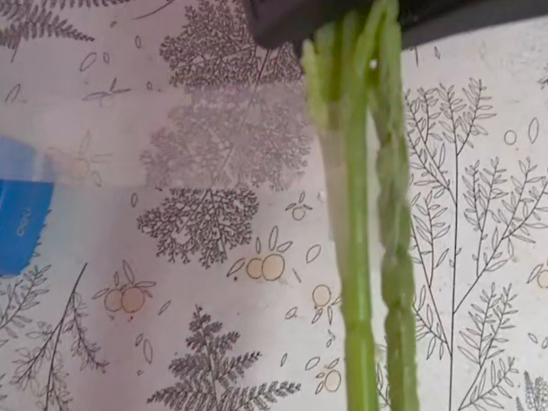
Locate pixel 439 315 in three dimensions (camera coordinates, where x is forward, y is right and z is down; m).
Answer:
(0.223, 0.068, 0.043)

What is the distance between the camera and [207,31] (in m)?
0.28

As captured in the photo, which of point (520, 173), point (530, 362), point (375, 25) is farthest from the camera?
point (520, 173)

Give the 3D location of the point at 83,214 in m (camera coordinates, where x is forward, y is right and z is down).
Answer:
(0.269, -0.076, 0.005)

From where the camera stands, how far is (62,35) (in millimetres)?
294

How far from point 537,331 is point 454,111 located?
0.10 m

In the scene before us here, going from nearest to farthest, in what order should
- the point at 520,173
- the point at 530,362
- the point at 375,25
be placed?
the point at 375,25 < the point at 530,362 < the point at 520,173

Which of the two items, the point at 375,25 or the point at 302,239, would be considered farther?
the point at 302,239

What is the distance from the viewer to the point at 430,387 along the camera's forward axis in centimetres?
21.6

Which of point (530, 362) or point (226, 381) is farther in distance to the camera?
point (226, 381)

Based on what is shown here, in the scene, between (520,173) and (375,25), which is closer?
(375,25)

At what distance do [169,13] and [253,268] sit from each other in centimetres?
11.9

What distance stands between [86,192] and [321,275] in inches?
4.19

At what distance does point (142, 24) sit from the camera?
0.29m

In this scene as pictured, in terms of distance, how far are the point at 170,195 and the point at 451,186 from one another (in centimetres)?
12.0

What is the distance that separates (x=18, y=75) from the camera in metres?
0.29

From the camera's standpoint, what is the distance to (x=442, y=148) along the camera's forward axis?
0.24 m

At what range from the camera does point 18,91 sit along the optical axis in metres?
0.29

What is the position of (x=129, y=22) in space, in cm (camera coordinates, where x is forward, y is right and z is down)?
(28.9, -6.0, -7.6)

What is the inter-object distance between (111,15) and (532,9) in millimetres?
234

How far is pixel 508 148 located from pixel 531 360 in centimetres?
8.7

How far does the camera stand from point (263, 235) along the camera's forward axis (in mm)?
249

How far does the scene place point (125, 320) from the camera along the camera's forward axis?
25.3cm
